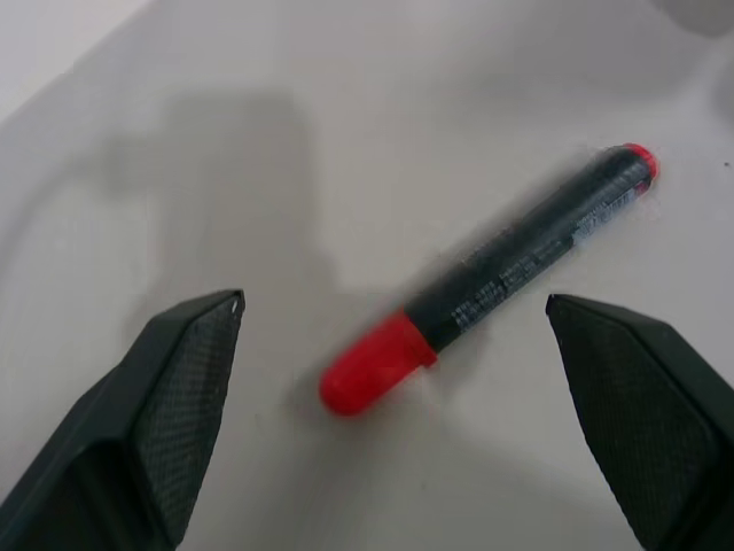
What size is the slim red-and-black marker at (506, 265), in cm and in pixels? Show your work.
True span ≈ 13.5 cm
Edges: (325, 404), (652, 155)
Span in the image = √((652 - 325)² + (404 - 155)²) = 411 px
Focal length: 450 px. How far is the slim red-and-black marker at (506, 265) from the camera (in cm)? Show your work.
Depth = focal length × true span / span in the image = 450 × 13.5 / 411 = 14.8 cm
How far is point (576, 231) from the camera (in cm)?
14.5
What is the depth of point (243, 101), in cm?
18.8
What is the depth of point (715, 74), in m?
0.160
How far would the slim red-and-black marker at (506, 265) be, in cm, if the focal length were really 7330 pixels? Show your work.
Depth = focal length × true span / span in the image = 7330 × 13.5 / 411 = 240.8 cm
